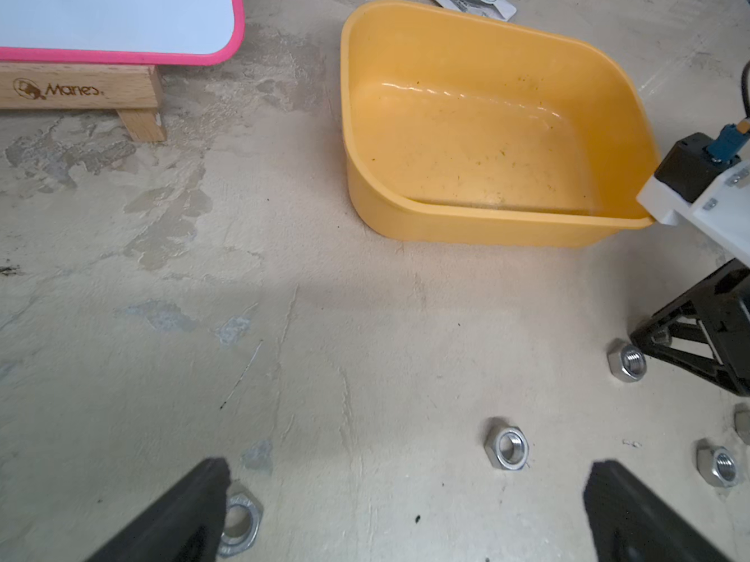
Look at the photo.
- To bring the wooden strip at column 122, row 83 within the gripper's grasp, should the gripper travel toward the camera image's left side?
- Yes
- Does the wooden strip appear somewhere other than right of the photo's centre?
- Yes
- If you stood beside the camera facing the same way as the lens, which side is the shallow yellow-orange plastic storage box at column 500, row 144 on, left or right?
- Right
